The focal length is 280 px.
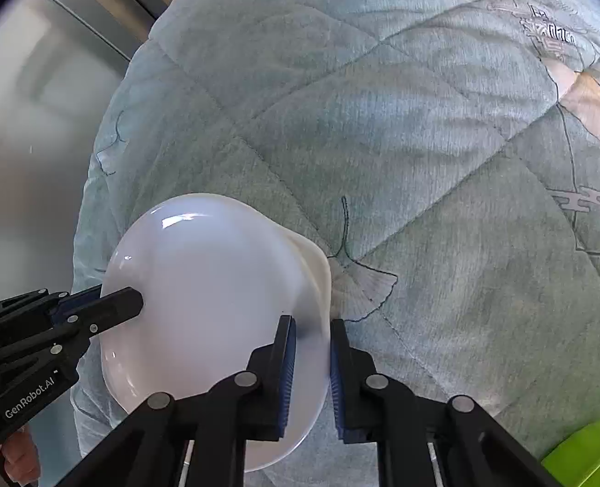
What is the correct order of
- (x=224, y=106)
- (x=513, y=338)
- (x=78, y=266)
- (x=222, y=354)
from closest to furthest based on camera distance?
(x=513, y=338) → (x=222, y=354) → (x=224, y=106) → (x=78, y=266)

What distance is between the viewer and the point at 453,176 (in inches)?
4.71

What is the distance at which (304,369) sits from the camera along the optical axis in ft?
0.383

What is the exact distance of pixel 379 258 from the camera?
124 millimetres

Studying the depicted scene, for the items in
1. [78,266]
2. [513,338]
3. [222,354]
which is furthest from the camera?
[78,266]

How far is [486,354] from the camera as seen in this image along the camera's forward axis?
102mm

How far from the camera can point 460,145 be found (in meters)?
0.121

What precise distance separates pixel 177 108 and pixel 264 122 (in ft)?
0.263

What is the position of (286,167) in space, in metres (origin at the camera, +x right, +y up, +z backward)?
(-0.007, 0.040, -0.145)

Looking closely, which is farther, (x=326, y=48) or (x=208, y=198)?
(x=326, y=48)

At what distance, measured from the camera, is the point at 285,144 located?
0.147 metres

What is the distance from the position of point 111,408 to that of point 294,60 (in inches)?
11.27

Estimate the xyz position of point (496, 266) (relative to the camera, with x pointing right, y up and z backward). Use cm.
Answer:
(9.0, -1.0, -10.8)

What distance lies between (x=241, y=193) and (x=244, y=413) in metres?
0.113

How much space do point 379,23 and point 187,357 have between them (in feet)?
0.801

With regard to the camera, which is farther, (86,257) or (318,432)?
(86,257)

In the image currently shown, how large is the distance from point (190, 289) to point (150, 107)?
0.523 ft

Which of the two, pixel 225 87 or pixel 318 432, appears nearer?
pixel 318 432

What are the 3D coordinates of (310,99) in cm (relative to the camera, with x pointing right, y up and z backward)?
(0.5, 8.4, -14.8)

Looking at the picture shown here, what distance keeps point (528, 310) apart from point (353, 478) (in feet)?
0.402

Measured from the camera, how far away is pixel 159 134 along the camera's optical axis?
0.590ft

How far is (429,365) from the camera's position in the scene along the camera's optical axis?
0.110 meters

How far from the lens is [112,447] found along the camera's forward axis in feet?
0.141
